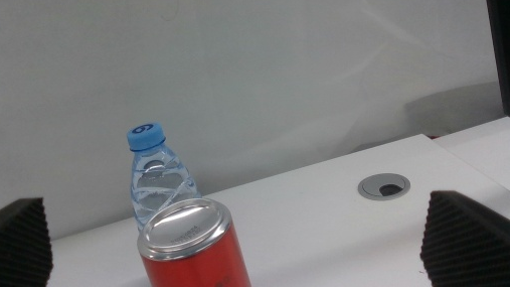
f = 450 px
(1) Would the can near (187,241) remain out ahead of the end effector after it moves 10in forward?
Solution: no
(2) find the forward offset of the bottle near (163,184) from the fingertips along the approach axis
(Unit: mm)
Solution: 255
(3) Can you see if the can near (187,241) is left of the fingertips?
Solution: yes
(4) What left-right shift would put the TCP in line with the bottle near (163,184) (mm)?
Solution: 60 to the left
